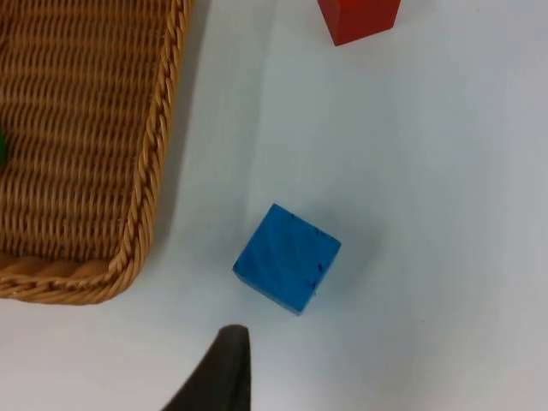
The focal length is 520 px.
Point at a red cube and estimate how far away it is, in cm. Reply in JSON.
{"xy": [360, 17], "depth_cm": 37.8}
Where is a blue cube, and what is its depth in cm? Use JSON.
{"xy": [287, 257], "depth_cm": 31.6}
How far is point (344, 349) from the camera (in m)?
0.35
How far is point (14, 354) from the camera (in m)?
0.35
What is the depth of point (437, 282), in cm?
35.6
